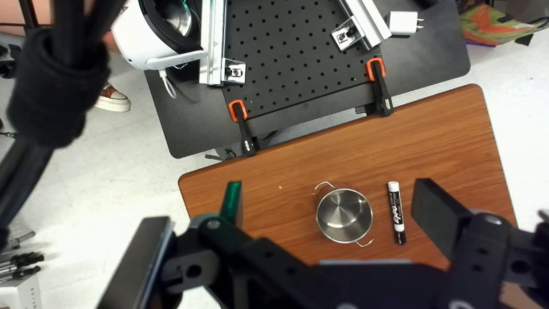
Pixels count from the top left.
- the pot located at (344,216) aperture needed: 10.4 cm
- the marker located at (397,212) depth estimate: 60.6 cm
